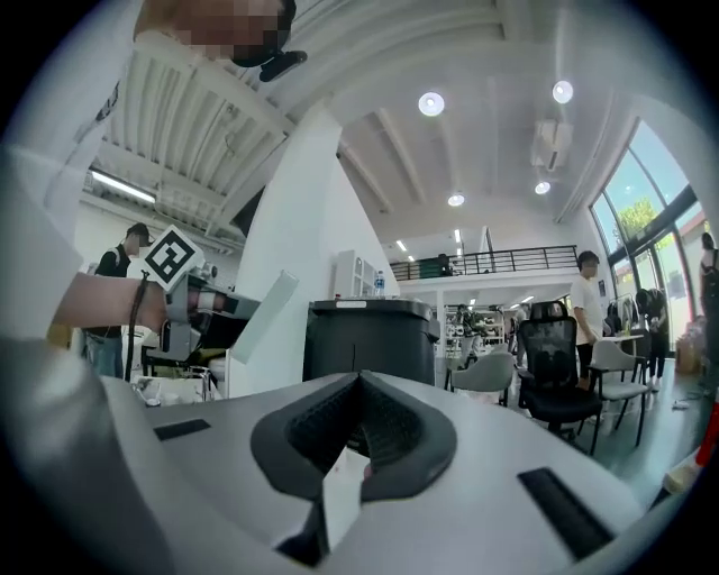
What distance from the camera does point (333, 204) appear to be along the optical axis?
2284 mm

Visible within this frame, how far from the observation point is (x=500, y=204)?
167.14 inches

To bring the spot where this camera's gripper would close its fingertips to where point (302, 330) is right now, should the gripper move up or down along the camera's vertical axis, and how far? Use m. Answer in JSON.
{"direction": "down", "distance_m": 0.125}

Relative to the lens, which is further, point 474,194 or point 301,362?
point 474,194

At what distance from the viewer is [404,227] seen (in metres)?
5.596

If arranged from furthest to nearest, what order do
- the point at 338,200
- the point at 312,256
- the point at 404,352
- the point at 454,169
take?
the point at 454,169, the point at 338,200, the point at 312,256, the point at 404,352

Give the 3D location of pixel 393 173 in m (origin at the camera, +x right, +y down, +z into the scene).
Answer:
(0.985, -3.452, 4.451)

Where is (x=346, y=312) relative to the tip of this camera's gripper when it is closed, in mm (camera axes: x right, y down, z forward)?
(-49, 41, 550)

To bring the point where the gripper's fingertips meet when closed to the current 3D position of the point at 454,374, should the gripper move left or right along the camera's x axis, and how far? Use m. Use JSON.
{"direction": "right", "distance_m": 0.653}

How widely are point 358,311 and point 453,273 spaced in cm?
531.4

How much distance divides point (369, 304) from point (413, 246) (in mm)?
5828

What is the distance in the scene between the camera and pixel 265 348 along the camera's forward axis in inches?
21.28

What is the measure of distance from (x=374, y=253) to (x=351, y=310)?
2681 mm

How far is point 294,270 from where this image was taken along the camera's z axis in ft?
2.230

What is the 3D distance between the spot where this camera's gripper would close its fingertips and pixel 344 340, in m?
0.574

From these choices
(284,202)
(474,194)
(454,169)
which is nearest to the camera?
(284,202)

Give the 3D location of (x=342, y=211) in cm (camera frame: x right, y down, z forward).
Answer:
(-28.8, -118.9, 246.6)

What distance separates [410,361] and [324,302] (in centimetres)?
40.2

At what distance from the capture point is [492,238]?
4.504 meters

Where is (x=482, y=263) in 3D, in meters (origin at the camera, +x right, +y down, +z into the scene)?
(3.769, -0.790, 4.567)

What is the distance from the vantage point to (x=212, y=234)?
247.6 cm

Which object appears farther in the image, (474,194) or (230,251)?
(474,194)

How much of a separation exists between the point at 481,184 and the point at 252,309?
6.412 m

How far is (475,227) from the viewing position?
4.670 meters

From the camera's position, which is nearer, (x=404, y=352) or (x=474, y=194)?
(x=404, y=352)

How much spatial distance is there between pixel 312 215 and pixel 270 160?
113.3 centimetres

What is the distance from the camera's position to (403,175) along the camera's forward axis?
4.481 meters
